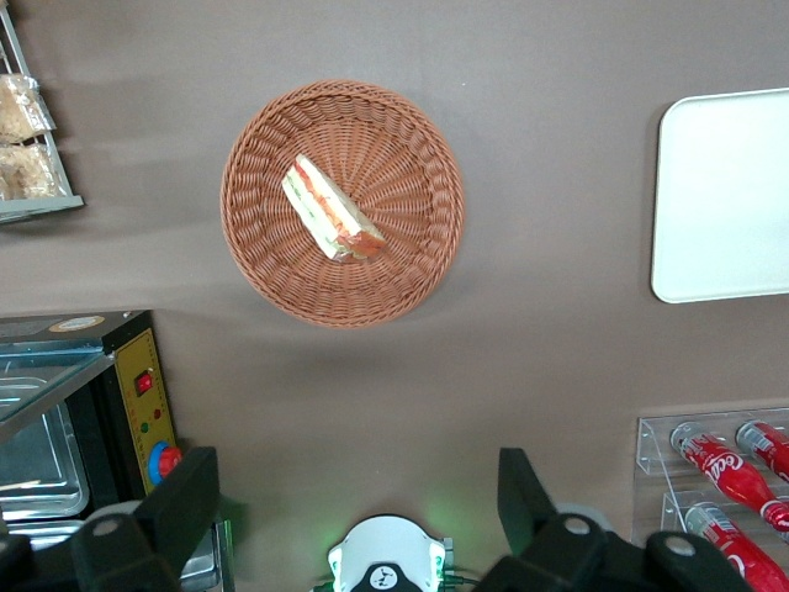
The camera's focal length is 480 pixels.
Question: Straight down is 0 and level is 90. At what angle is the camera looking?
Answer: 15 deg

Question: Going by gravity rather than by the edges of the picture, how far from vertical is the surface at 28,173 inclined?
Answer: 78 deg

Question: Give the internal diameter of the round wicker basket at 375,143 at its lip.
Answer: 274 millimeters

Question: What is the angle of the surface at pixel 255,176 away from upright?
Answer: 37 deg

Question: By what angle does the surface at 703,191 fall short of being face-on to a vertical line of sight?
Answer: 1 deg

